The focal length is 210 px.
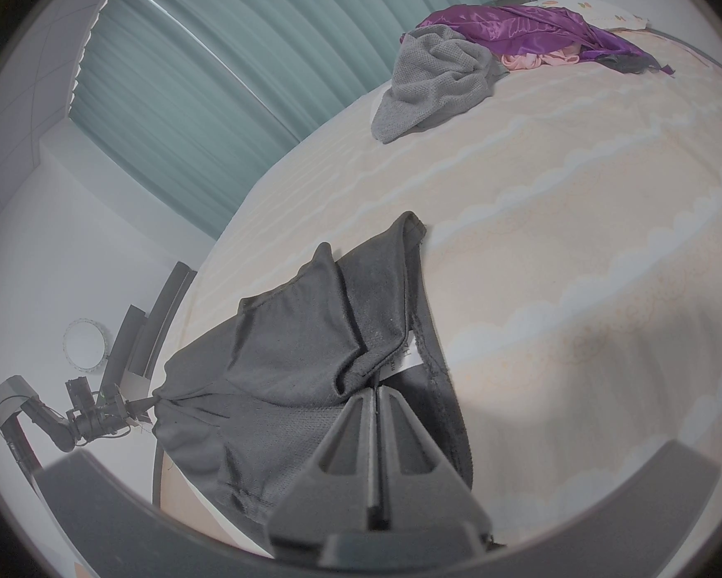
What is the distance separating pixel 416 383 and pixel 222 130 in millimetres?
2018

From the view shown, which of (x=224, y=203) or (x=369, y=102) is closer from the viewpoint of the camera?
(x=369, y=102)

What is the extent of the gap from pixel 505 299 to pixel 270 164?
1915 millimetres

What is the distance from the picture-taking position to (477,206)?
0.127 meters

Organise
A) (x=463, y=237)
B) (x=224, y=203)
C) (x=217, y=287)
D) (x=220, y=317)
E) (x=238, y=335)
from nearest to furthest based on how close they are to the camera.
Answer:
(x=463, y=237) → (x=238, y=335) → (x=220, y=317) → (x=217, y=287) → (x=224, y=203)

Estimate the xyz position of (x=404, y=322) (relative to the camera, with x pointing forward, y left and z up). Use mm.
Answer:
(114, -24, -18)

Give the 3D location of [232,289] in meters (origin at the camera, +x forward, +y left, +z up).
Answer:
(0.345, 0.225, -0.003)

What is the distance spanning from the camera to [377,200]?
20.3 cm

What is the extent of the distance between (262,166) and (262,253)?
1.652m

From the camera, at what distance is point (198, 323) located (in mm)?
405

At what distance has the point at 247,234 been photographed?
1.569ft

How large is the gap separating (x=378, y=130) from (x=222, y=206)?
7.288 ft

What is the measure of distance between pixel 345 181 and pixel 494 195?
209 millimetres

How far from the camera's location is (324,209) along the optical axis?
26.7 centimetres

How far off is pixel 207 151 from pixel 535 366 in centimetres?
221.6

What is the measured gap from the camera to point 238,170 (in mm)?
1548

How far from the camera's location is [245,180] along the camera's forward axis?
1627mm

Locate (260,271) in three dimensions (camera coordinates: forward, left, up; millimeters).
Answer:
(301, 149, 26)

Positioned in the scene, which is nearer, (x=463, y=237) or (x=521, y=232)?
(x=521, y=232)

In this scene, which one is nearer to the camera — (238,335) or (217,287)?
(238,335)

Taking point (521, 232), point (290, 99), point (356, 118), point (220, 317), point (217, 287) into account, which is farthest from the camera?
point (290, 99)

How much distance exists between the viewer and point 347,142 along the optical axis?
39.3 cm

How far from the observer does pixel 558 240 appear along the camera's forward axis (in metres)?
0.084
